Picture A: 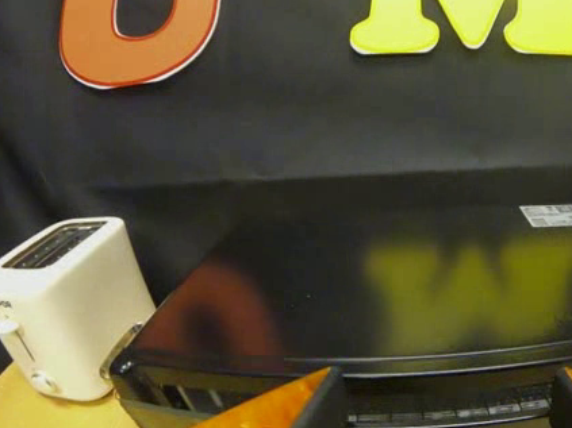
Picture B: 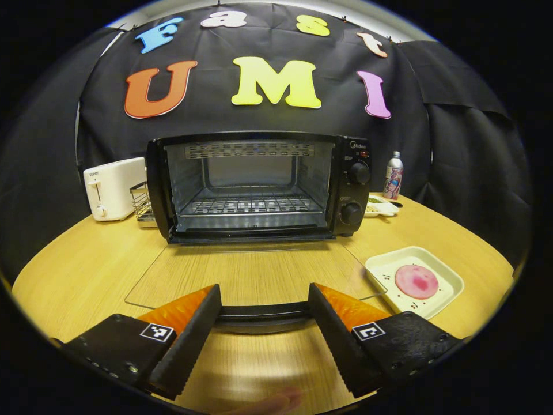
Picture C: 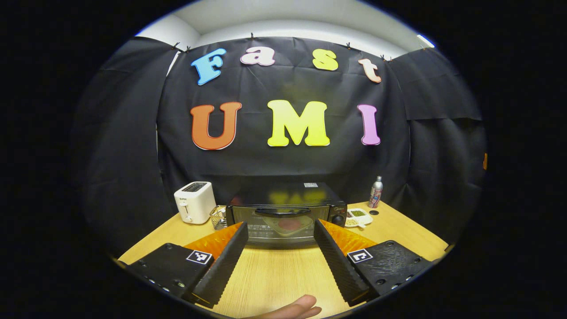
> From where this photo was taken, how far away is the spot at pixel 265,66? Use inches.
26.9 inches
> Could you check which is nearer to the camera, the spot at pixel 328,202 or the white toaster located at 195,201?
the spot at pixel 328,202
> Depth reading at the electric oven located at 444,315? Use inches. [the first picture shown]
7.2 inches
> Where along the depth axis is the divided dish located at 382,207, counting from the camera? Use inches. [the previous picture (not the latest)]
16.6 inches
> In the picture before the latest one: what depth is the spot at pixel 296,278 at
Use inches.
8.5 inches
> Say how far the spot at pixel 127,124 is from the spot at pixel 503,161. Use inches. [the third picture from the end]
20.4 inches
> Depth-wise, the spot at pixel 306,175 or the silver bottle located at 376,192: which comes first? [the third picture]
the silver bottle located at 376,192
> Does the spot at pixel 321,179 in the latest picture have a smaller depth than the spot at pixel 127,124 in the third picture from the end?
no
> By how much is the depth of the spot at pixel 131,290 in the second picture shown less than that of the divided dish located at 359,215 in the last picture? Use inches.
13.5 inches
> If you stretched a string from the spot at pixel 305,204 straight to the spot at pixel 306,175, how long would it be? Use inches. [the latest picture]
16.3 inches
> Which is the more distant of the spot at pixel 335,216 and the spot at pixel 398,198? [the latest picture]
the spot at pixel 398,198
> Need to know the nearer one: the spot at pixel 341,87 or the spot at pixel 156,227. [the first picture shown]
the spot at pixel 341,87
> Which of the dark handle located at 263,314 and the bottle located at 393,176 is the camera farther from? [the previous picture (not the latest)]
the bottle
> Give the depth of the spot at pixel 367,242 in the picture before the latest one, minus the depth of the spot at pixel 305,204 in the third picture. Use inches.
-2.1 inches
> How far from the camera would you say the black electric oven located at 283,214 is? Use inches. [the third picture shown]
12.2 inches
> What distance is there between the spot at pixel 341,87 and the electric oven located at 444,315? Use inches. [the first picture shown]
15.8 inches
